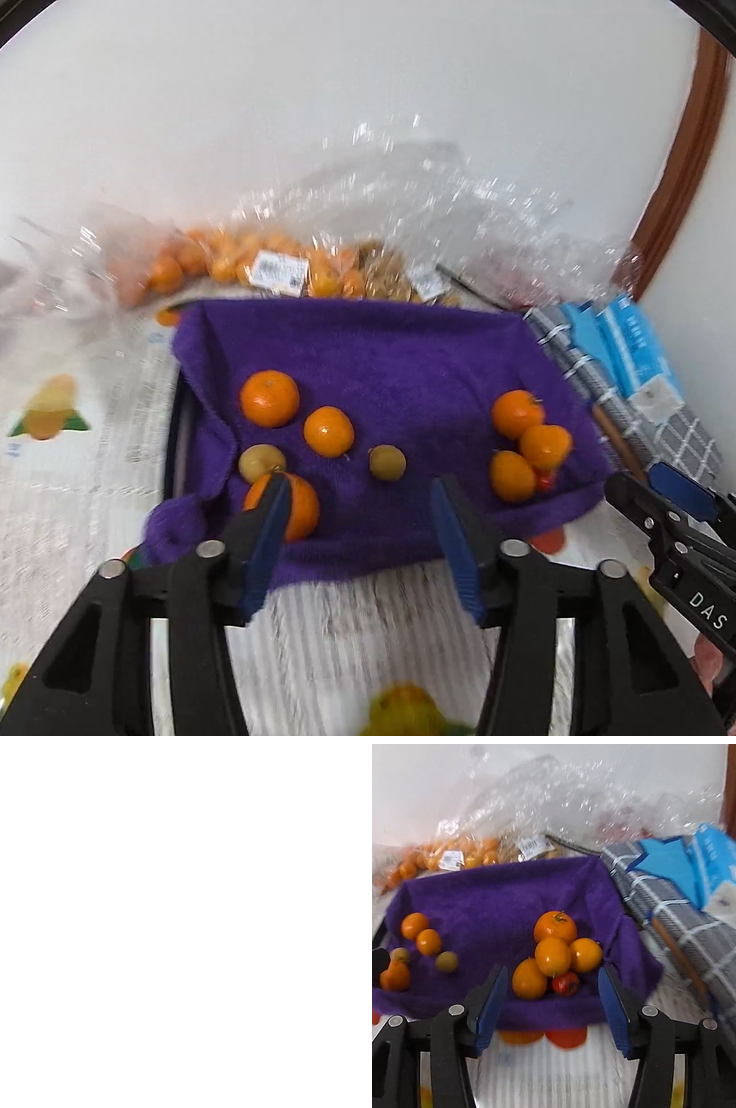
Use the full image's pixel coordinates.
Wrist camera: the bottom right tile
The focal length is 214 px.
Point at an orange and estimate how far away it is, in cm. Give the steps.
Position in the image: (552, 956)
Edge pixels: (546, 938), (559, 975)
Span in the image = sqrt((559 - 546)**2 + (975 - 938)**2) = 39 px
Physical span ~ 3.5 cm
Distance from the camera = focal length * physical span / span in the image = 214 * 3.5 / 39 = 19.2 cm
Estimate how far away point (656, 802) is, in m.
0.355
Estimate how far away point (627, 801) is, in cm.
34.2
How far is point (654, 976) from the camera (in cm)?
19.1
